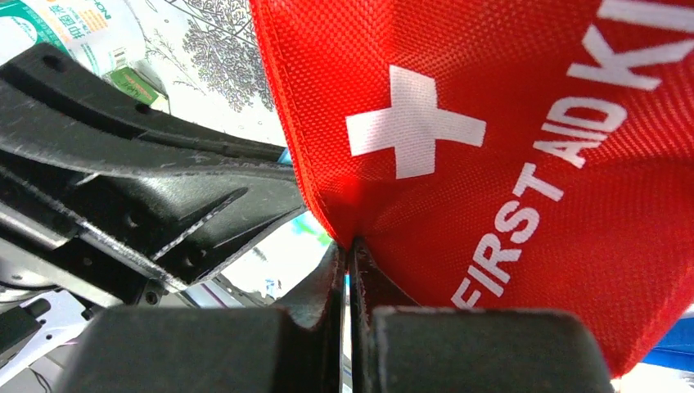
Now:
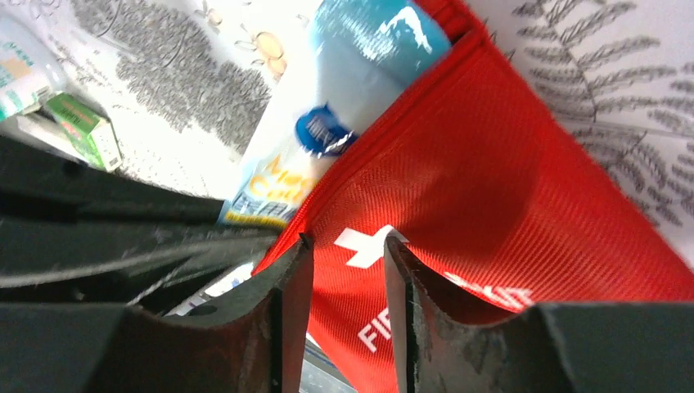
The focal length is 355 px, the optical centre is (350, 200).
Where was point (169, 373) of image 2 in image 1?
on the gripper
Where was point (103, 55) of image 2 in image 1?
[173, 23]
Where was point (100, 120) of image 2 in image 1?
[159, 96]
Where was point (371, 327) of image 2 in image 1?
hidden
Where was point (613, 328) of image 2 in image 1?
on the gripper
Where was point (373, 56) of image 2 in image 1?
out of view
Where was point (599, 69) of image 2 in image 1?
out of view
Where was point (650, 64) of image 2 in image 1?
out of view
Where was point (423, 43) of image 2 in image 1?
out of view
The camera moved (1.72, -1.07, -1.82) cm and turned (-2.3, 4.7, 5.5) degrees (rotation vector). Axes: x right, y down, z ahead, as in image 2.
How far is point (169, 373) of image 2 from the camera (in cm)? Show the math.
Match in image 1: it moves with the camera, so can't triangulate
Depth ≈ 3.9 cm
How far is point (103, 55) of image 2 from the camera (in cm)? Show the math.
Match in image 1: (173, 23)
Lens distortion: small
Corrected for the turn = (173, 23) rotated by (2.3, -4.7, -5.5) degrees = (112, 16)
Parallax in y = 16 − 55 = -39 px
Pixels from centre = 16 − 200 = -184 px
Depth = (focal length × move down − pixels from centre × move ahead) / parallax = (355 × (-1.07) − (-184) × (-1.82)) / (-39) = (-379.85 − 334.88) / (-39) = -714.73 / (-39) = 18.3 cm
